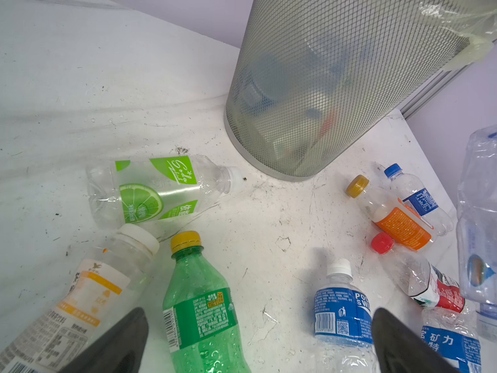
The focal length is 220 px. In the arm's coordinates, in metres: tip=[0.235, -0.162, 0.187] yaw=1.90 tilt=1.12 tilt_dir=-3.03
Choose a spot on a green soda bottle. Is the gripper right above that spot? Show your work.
Green soda bottle: pixel (213, 372)
Spot straight below the gripper: (203, 342)
Offset right in the picture ~ 0.011 m
Offset up in the picture ~ -0.018 m
Picture right, in the arm's axes = (cos(yaw), sin(yaw)) = (cos(1.90), sin(1.90)) = (-0.323, 0.946)
Picture up, in the arm's axes = (-sin(yaw), cos(yaw)) = (-0.946, -0.323)
Move = offset right * picture right + offset up * picture up = 0.011 * (-0.323, 0.946) + (-0.018) * (-0.946, -0.323) = (0.013, 0.016) m
New position = tip + move = (0.235, -0.162) + (0.013, 0.016) = (0.248, -0.146) m
Length of the move = sqrt(0.013**2 + 0.016**2) = 0.021 m
Lined up (within 0.02 m)? 0.021 >= 0.02, so no
